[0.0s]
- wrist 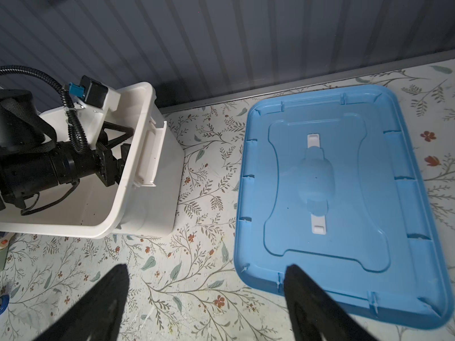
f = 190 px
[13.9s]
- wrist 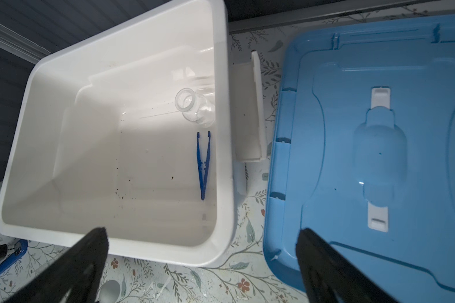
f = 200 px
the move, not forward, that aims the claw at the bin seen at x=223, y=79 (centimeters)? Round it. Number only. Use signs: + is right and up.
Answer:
(2, 5)
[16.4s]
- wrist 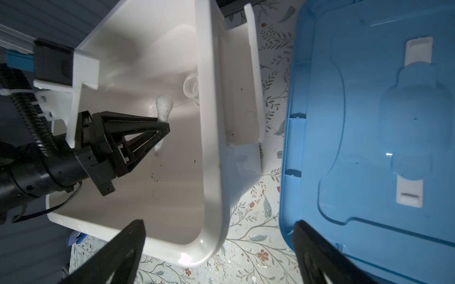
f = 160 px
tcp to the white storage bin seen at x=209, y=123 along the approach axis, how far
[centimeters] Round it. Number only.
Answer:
3
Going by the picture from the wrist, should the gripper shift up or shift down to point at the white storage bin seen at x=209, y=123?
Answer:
up
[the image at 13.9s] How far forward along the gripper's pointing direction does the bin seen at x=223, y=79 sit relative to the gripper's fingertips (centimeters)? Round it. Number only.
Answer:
10
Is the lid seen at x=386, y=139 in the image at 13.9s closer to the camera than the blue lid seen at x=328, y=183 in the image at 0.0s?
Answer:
yep
